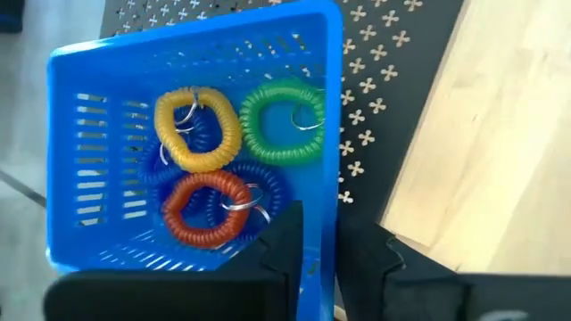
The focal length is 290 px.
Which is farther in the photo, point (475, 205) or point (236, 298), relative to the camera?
point (475, 205)

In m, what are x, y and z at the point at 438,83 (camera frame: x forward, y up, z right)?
(0.264, 0.074, 0.138)

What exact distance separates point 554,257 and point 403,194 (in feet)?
0.41

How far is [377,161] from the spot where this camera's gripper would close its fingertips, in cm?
19.7

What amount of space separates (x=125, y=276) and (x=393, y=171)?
0.908 feet

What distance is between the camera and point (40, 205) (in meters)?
2.00

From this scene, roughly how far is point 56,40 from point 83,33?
0.877 ft

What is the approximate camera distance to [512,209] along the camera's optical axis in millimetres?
246

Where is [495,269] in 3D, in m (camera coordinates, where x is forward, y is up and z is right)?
(0.253, -0.094, 0.184)

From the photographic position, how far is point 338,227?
0.09 metres

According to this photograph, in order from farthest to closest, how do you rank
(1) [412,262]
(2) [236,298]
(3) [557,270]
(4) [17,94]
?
(4) [17,94] → (3) [557,270] → (1) [412,262] → (2) [236,298]

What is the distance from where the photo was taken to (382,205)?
289 millimetres

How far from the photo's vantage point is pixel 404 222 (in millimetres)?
280

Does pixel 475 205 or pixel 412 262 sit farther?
pixel 475 205

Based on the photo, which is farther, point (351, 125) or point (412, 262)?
point (351, 125)

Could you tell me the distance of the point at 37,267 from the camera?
205.4 cm

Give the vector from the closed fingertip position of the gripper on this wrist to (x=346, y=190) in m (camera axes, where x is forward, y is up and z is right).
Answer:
(0.192, -0.009, 0.051)

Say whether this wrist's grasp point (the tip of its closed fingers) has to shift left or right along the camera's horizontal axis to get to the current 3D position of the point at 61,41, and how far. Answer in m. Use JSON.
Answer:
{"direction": "left", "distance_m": 1.456}

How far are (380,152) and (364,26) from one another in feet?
0.42

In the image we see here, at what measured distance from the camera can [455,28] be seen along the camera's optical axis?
0.841ft

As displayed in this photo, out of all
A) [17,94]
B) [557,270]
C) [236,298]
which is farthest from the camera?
[17,94]

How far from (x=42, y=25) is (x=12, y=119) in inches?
28.80

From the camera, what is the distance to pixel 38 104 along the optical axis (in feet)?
6.39

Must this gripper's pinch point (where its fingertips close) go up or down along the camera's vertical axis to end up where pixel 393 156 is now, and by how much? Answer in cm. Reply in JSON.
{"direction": "up", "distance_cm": 2.6}

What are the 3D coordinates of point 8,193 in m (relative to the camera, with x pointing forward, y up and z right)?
(2.148, -0.223, -2.100)

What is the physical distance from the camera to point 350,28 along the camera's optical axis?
293 mm

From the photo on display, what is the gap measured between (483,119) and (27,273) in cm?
292.4
